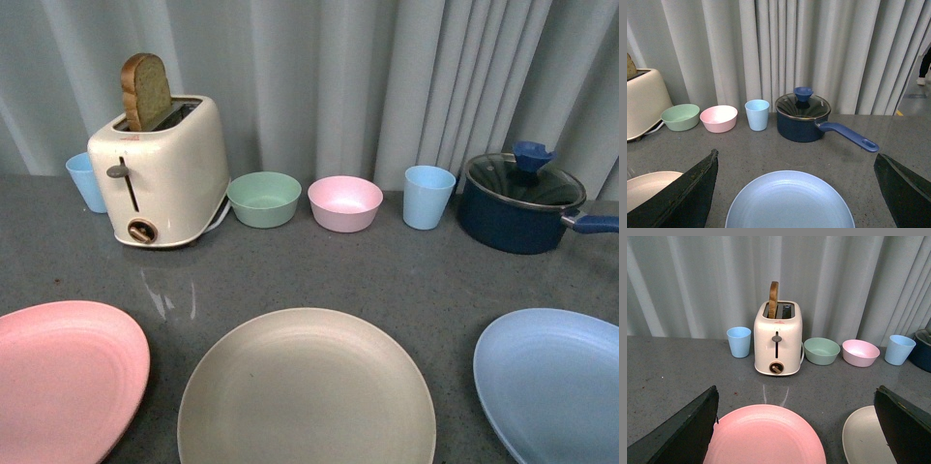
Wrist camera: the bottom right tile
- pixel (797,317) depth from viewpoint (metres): 0.510
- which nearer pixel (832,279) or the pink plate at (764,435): pink plate at (764,435)
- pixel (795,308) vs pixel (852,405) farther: pixel (795,308)
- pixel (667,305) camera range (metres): 0.707
